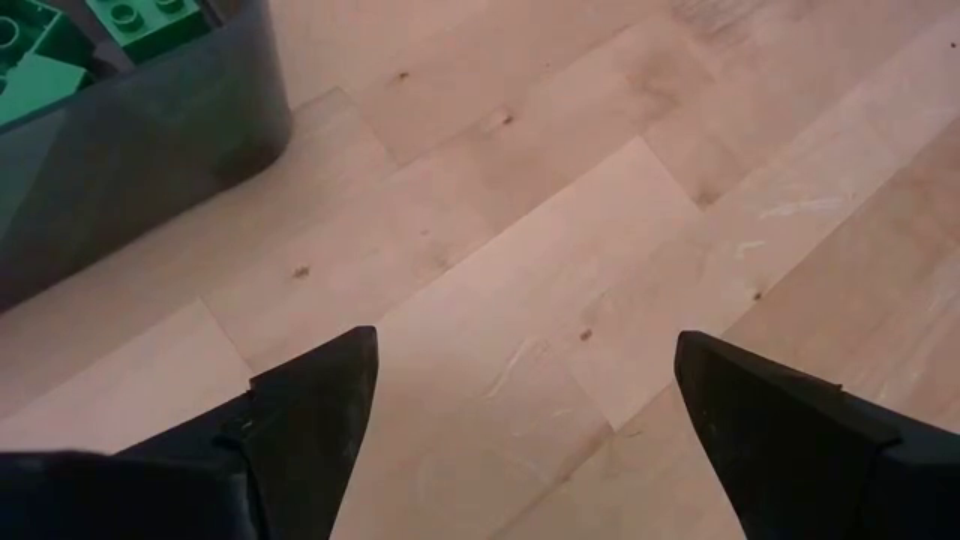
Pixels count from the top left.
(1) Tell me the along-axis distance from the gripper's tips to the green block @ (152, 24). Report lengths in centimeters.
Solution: 10 centimeters
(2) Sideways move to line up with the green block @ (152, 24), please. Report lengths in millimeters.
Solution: Left by 134 millimeters
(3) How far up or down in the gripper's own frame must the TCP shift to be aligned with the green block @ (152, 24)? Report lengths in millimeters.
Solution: Up by 82 millimeters
